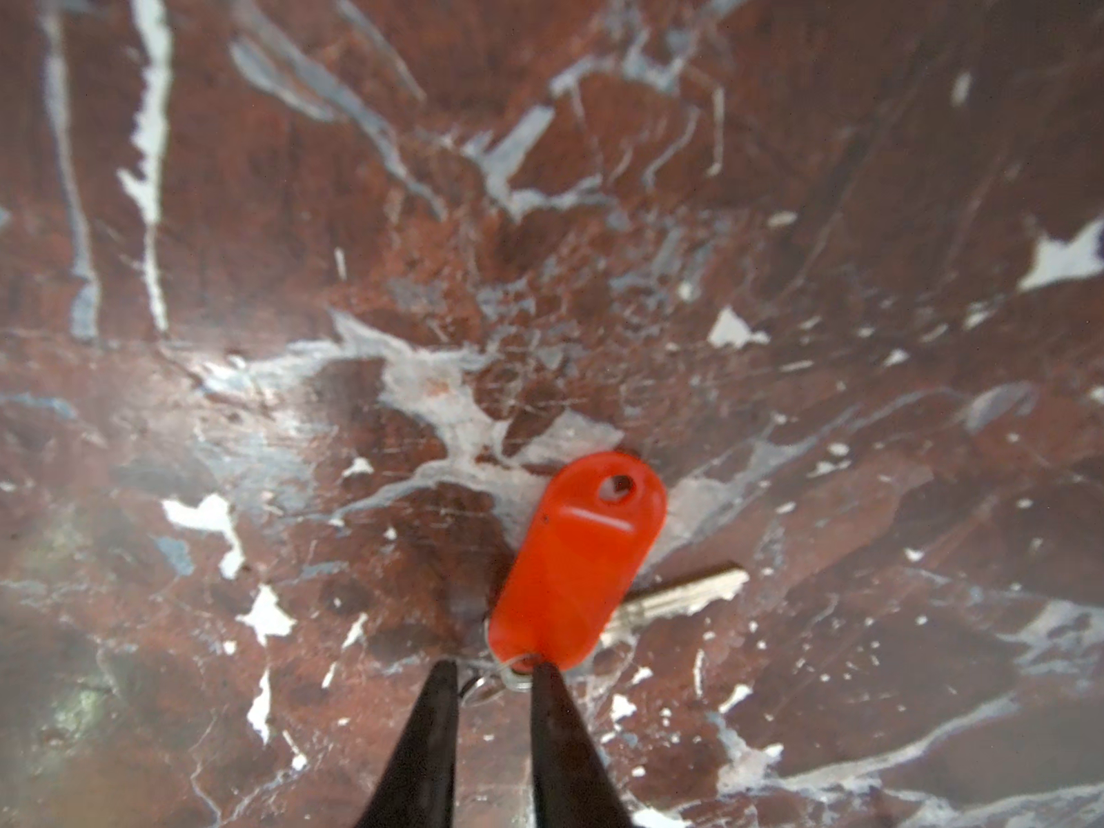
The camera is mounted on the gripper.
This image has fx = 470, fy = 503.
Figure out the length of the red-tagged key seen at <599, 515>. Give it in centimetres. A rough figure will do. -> 4
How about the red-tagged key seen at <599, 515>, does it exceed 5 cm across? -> No.
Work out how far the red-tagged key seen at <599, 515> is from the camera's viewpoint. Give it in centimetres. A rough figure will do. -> 8
